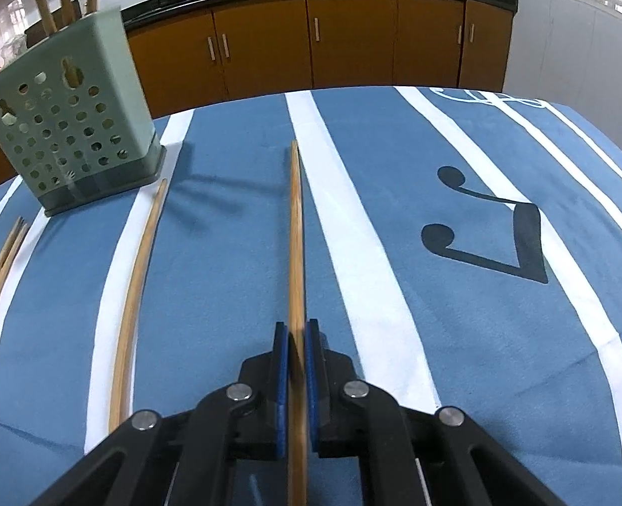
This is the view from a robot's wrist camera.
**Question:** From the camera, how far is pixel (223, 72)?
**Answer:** Approximately 112 cm.

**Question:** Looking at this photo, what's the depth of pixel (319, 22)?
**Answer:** Approximately 104 cm.

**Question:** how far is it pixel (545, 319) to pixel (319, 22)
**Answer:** Approximately 137 cm.

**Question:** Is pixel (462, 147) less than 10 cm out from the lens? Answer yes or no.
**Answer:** No.

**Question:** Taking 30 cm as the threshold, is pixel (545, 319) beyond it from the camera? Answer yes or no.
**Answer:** No.

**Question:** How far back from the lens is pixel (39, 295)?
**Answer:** Approximately 15 cm.

